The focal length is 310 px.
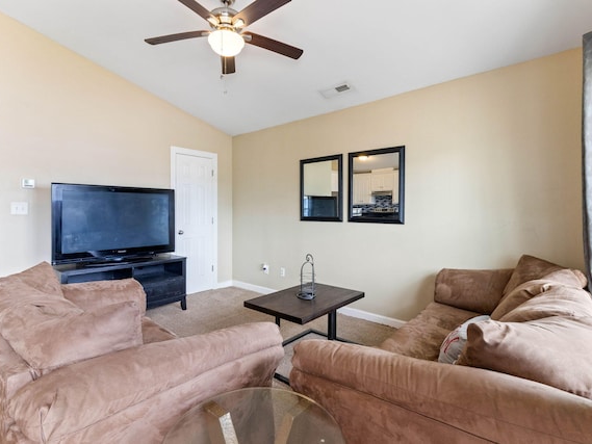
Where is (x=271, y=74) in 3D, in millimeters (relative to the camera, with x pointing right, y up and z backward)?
(-265, 1557, -3233)

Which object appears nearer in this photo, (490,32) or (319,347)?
(319,347)

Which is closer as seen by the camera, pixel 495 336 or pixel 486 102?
pixel 495 336

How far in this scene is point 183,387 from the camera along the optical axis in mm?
1032

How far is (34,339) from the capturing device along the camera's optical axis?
971 mm

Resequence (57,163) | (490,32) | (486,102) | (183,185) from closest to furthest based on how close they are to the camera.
1. (490,32)
2. (486,102)
3. (57,163)
4. (183,185)

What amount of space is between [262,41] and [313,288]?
2.03 meters

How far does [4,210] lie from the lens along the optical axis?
2.97 meters

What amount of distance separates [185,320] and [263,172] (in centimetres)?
231

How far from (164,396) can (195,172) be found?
393cm

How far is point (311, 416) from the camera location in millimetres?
1031

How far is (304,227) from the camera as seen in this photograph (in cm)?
413

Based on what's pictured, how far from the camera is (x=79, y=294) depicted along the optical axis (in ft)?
6.54

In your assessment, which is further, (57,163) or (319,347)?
(57,163)

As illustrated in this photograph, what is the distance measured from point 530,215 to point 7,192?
15.7ft

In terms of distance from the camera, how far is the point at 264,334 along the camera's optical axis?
4.31ft

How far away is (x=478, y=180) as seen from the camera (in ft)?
9.20

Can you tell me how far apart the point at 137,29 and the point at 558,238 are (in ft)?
13.4

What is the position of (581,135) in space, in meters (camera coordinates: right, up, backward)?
(2.04, 0.62, -2.22)

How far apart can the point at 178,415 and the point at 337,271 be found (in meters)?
2.90

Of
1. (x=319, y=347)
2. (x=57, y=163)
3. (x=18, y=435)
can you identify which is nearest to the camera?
(x=18, y=435)

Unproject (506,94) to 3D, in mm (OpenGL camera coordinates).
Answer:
(1802, 1098, -2657)

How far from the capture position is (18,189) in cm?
304
